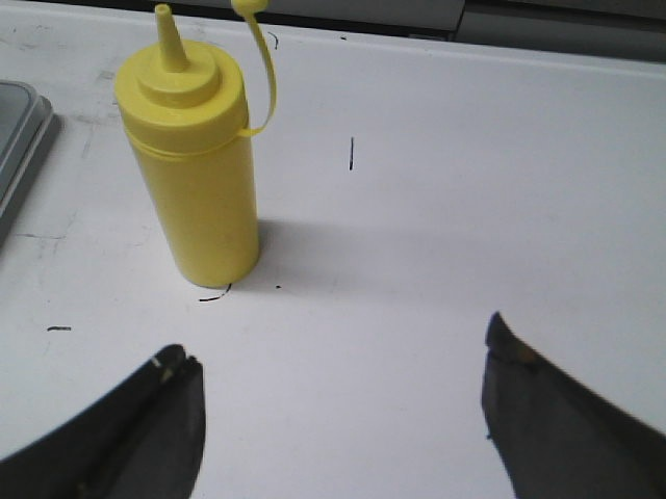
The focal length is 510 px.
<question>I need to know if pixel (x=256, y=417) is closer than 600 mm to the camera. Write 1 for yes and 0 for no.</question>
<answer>1</answer>
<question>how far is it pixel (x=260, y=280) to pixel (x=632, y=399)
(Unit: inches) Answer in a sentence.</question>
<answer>From pixel (x=260, y=280) to pixel (x=632, y=399) it is 10.6 in.</answer>
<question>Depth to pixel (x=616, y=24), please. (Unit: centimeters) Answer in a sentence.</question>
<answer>The camera is separated from pixel (x=616, y=24) by 52.0 cm.</answer>
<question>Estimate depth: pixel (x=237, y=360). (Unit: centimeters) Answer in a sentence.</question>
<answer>The camera sees pixel (x=237, y=360) at a depth of 34.3 cm.</answer>
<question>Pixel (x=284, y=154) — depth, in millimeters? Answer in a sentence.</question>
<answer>From the viewpoint of this photo, pixel (x=284, y=154) is 443 mm away.</answer>
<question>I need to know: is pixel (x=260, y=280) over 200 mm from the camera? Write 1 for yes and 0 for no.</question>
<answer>1</answer>
